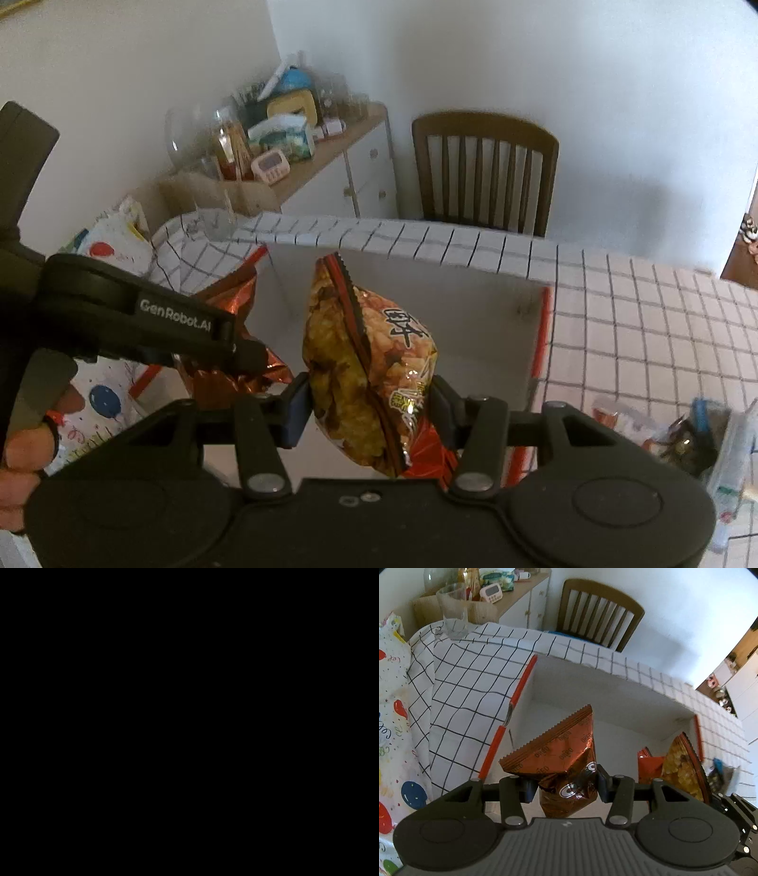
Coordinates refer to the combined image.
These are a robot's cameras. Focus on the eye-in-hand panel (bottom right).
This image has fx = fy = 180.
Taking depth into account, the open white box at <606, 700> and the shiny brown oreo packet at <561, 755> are 187 mm apart.
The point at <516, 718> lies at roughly 215 mm from the camera.
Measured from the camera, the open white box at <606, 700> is 269 mm away.
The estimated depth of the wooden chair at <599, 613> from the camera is 830 mm.
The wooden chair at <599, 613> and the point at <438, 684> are 885 mm apart.
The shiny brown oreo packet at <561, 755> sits 103 mm from the camera.
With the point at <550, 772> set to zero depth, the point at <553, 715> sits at 203 mm.
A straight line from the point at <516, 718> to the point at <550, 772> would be 134 mm long.
